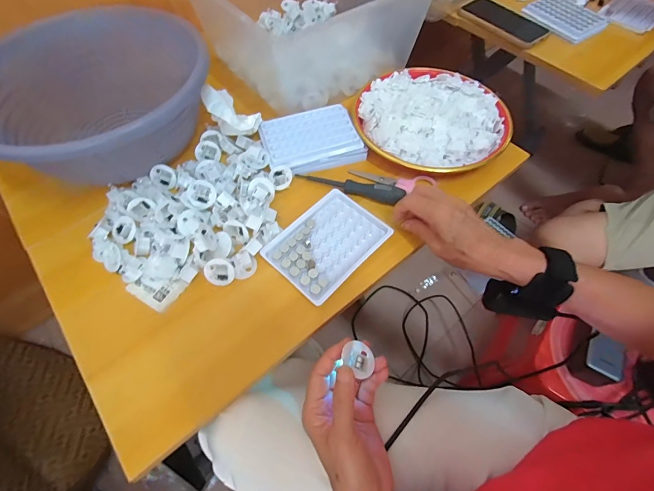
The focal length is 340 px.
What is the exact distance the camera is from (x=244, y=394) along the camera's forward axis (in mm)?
336

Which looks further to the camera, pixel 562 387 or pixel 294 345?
pixel 562 387

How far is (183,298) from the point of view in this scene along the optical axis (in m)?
0.376

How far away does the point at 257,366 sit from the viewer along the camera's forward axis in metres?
0.346

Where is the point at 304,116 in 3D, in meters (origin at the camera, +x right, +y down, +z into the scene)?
(-0.032, -0.185, 0.492)

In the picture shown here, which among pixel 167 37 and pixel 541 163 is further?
pixel 541 163

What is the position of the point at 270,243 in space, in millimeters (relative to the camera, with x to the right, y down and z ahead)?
(-66, -2, 400)

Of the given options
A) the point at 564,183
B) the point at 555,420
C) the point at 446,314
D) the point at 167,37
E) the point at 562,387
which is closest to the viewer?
the point at 555,420

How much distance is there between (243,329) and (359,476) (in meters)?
0.173

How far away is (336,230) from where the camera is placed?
0.418 meters

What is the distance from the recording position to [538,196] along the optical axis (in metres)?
1.055

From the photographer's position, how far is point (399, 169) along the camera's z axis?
0.473 metres

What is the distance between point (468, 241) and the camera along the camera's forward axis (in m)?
0.347

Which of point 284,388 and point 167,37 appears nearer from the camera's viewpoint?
point 284,388

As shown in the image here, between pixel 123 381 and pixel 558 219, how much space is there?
72.7 cm

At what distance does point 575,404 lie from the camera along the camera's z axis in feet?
1.665

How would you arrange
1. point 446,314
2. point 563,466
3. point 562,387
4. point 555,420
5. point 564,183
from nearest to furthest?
point 563,466
point 555,420
point 562,387
point 446,314
point 564,183

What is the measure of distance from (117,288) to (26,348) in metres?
0.599

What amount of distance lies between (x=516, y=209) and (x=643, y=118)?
1.279ft

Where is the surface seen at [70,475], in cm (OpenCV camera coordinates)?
(-46.2, 41.3, 61.9)

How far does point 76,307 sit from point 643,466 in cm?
51.2

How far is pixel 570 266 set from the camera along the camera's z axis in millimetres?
326
